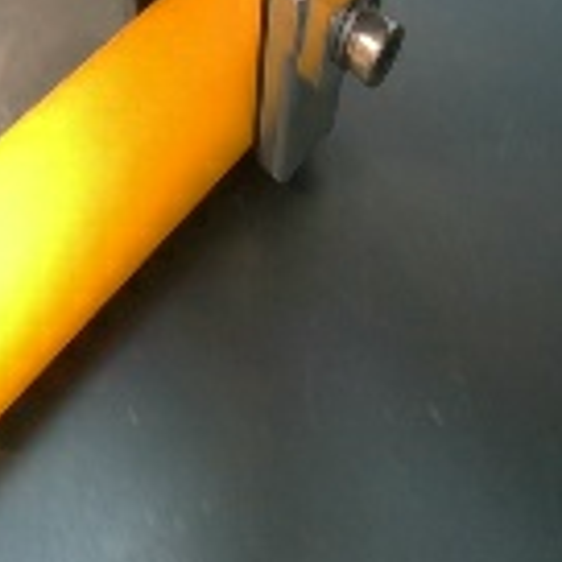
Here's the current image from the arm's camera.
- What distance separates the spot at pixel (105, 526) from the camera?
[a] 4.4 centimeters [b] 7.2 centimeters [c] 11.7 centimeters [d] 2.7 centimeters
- c
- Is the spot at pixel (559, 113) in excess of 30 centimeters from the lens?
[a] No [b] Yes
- a
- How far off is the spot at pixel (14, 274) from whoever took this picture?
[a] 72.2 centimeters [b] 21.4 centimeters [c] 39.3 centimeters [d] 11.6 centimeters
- d
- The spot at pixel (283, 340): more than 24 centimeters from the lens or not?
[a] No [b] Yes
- a
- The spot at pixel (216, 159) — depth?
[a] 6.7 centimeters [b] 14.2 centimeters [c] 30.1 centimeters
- b
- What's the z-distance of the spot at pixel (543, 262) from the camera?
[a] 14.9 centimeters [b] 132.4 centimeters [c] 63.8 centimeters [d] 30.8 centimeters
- a
